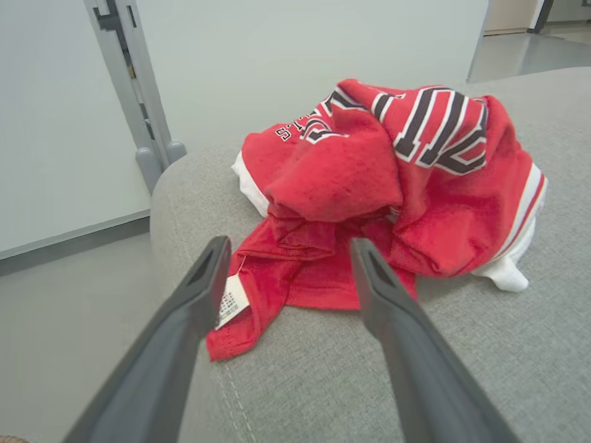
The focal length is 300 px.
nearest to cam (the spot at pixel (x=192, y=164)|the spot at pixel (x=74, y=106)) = The spot at pixel (x=192, y=164)
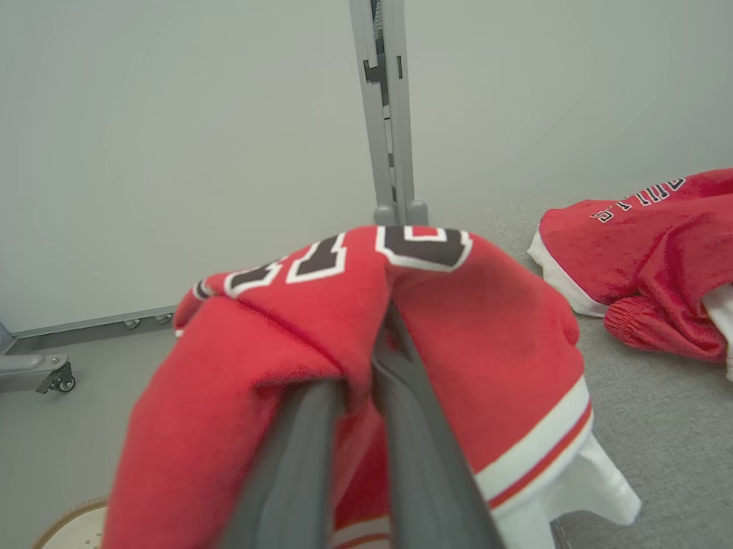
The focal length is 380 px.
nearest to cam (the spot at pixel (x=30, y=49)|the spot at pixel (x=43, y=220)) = The spot at pixel (x=30, y=49)
